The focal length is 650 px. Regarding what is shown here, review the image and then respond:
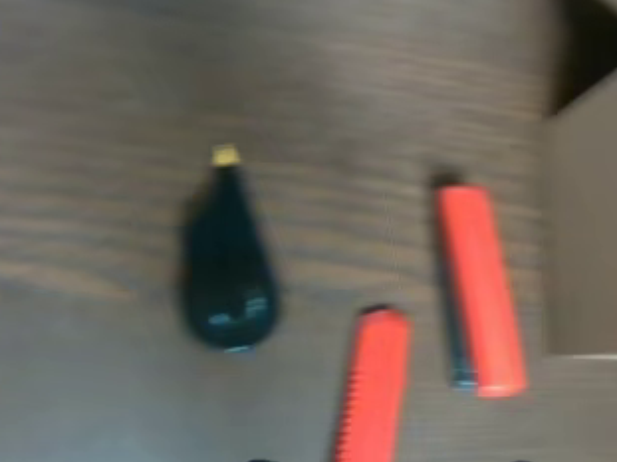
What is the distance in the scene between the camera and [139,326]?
0.992 feet

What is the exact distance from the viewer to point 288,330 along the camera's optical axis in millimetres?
313

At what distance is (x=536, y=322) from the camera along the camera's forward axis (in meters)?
0.336

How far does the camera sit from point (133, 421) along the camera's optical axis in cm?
29.3

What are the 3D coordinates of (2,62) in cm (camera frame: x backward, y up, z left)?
(-31.8, 7.7, 13.9)

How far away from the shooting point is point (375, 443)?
0.983ft

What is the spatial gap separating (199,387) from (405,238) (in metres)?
0.126

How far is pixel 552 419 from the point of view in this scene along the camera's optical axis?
32.6 centimetres

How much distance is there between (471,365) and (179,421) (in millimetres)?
136

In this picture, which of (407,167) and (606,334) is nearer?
(606,334)

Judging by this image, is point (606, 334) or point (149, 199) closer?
point (606, 334)

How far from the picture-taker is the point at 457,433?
1.034ft

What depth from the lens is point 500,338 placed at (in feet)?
0.947

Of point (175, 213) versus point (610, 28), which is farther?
point (610, 28)

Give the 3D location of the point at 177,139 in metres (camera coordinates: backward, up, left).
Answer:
(-0.325, 0.044, 0.062)

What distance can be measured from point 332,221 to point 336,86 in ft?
0.241

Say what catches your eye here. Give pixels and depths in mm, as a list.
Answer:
- red stick [366,455]: 297 mm

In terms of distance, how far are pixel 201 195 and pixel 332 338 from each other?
94 millimetres
